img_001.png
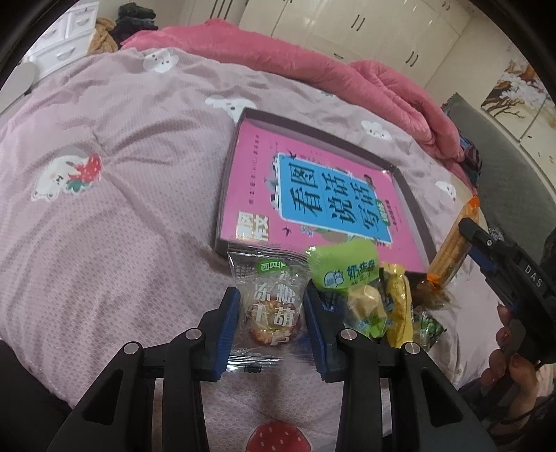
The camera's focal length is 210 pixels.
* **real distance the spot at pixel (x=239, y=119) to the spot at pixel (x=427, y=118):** 102 centimetres.
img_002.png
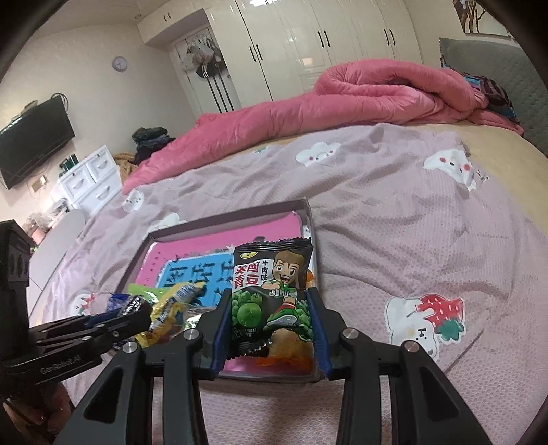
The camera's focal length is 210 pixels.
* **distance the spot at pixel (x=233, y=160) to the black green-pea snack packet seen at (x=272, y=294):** 48 centimetres.
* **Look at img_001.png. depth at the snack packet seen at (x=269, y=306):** 10 centimetres.
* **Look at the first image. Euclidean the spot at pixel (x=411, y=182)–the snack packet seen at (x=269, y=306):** 43 centimetres.
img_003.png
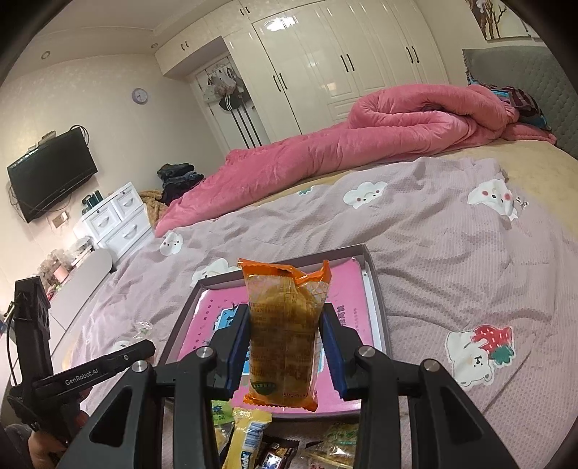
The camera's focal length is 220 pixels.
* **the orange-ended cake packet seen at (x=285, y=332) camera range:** 10 centimetres.
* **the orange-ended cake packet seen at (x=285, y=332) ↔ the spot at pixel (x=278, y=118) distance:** 271 centimetres.
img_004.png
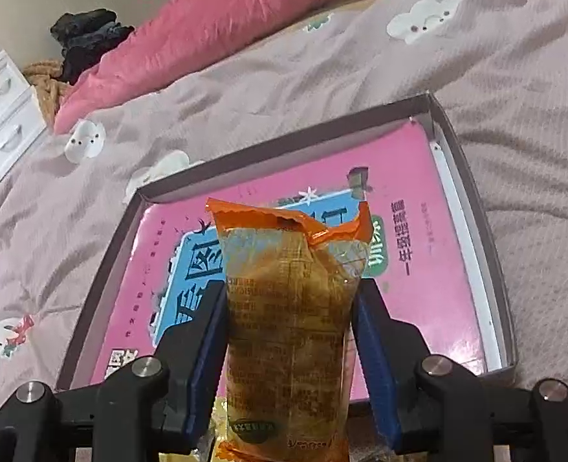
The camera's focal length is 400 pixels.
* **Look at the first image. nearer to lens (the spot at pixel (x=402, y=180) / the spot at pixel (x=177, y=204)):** The spot at pixel (x=177, y=204).
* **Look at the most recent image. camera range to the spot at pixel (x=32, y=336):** 36 centimetres.
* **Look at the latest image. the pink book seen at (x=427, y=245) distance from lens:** 24 centimetres.
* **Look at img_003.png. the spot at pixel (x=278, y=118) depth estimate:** 227 centimetres.
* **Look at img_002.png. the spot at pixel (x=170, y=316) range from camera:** 21 centimetres.
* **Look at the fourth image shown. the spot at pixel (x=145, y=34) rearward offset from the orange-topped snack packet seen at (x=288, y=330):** 77 centimetres.
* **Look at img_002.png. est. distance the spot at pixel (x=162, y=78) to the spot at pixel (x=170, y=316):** 335 centimetres.
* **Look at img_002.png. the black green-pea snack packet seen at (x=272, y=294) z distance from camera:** 11 centimetres.
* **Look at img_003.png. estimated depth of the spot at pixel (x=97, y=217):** 110 centimetres.
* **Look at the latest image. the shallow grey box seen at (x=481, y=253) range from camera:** 20 centimetres.
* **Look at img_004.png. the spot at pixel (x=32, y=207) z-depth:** 55 centimetres.
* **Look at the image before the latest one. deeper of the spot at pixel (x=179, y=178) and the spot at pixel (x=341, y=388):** The spot at pixel (x=179, y=178).
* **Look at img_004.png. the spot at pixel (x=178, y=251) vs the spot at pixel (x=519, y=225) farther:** The spot at pixel (x=178, y=251).
